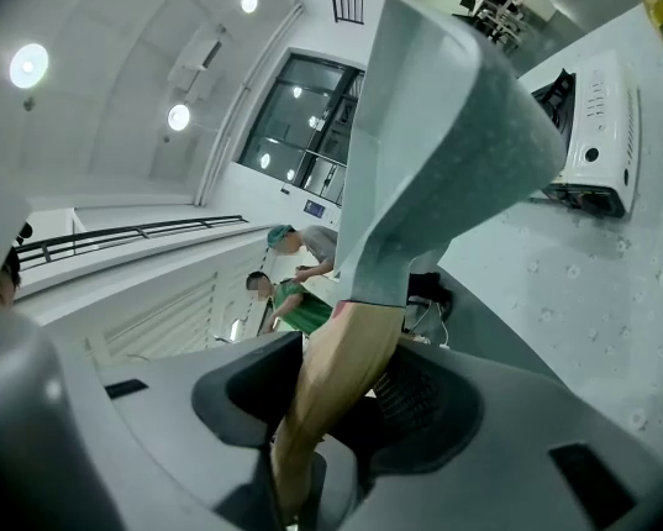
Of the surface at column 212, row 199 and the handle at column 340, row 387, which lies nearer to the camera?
handle at column 340, row 387
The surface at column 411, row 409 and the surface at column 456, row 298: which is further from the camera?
surface at column 456, row 298
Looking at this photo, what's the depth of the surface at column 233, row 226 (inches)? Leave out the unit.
123
